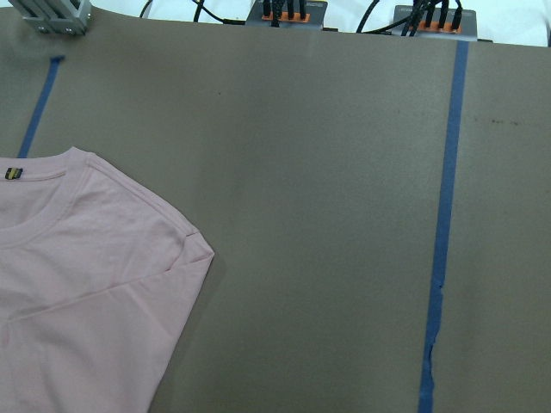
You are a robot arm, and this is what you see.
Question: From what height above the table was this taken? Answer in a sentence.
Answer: It's 0.331 m up.

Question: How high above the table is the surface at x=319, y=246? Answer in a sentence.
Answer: It's 0.000 m up.

